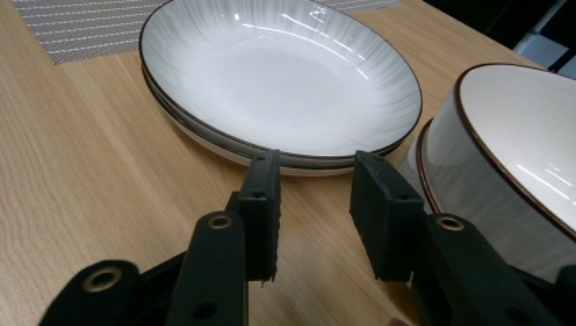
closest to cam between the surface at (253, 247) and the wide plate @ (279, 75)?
surface at (253, 247)
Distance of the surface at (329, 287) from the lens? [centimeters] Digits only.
13.8
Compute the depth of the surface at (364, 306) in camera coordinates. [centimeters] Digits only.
13.6
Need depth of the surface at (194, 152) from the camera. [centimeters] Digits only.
17.1
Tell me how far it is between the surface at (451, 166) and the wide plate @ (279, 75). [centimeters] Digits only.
15.9
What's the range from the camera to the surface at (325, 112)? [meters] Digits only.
0.209
